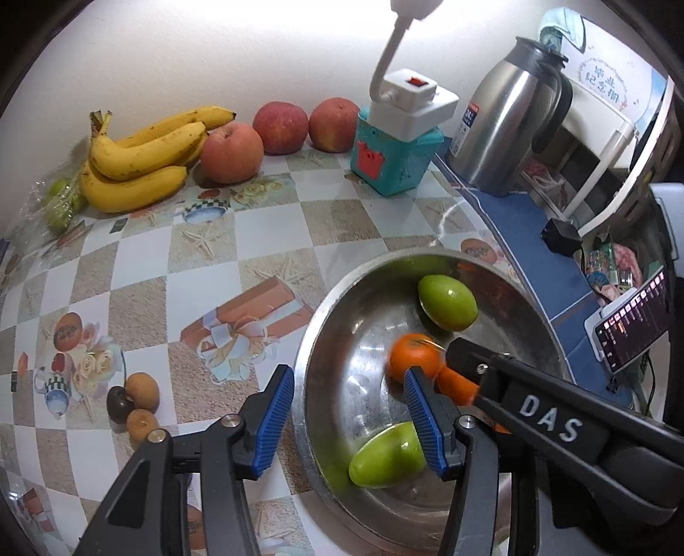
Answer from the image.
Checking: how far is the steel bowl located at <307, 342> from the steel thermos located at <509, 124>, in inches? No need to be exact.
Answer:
Close to 15 in.
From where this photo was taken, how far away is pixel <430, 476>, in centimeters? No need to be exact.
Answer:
15 cm or so.
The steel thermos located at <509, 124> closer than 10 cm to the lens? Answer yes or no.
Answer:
no
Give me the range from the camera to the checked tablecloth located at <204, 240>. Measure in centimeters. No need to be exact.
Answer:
The depth is 21 cm.
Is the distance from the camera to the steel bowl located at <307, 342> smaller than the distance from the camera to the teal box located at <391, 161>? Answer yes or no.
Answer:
yes
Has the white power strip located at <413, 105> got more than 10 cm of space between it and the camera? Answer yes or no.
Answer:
yes
